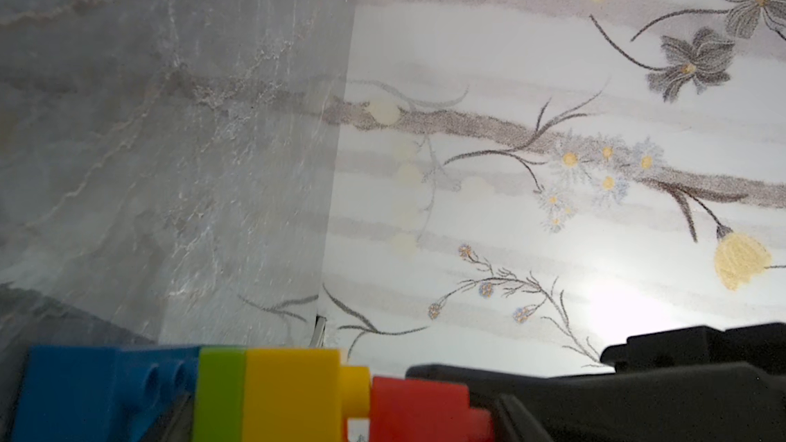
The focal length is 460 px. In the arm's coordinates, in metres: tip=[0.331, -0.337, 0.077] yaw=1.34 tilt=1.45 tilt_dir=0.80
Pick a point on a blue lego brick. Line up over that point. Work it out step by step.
Blue lego brick: pixel (97, 394)
Going straight down, the gripper lands at: (337, 420)
Offset right in the image ≈ -0.002 m
Offset up in the image ≈ 0.006 m
Image right, in the arm's axes = (cos(yaw), sin(yaw)) = (cos(1.34), sin(1.34)) = (0.229, 0.973)
Image up, in the arm's axes = (-sin(yaw), cos(yaw)) = (-0.973, 0.229)
Move = offset right * image right + offset up * image up = -0.002 * (0.229, 0.973) + 0.006 * (-0.973, 0.229) = (-0.006, -0.001) m
Goal = tip + move = (0.331, -0.337) + (-0.006, -0.001) = (0.325, -0.338) m
Distance to move = sqrt((-0.006)^2 + (-0.001)^2) = 0.006 m
Lined up already (within 0.02 m)? 0.006 < 0.02, so yes
